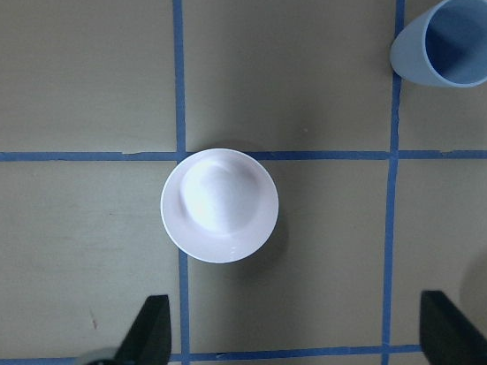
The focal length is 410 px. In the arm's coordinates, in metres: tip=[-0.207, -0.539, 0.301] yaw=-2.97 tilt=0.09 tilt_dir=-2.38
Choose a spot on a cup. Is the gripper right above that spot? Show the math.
Cup: pixel (453, 46)
Where the gripper would land: (254, 190)
Gap right in the picture ≈ 0.203 m
Gap up in the picture ≈ 0.147 m
Picture right, in the arm's axes = (cos(yaw), sin(yaw)) = (cos(-2.97), sin(-2.97)) = (-0.985, -0.171)
Picture up, in the arm's axes = (-sin(yaw), cos(yaw)) = (0.171, -0.985)
Move = gap right · picture right + gap up · picture up = 0.203 · (-0.985, -0.171) + 0.147 · (0.171, -0.985) = (-0.175, -0.180) m
Goal = tip + move = (-0.207, -0.539) + (-0.175, -0.180) = (-0.382, -0.719) m
Length of the move = √((-0.175)² + (-0.180)²) = 0.251 m
Lined up (within 0.02 m)? 0.251 ≥ 0.02, so no
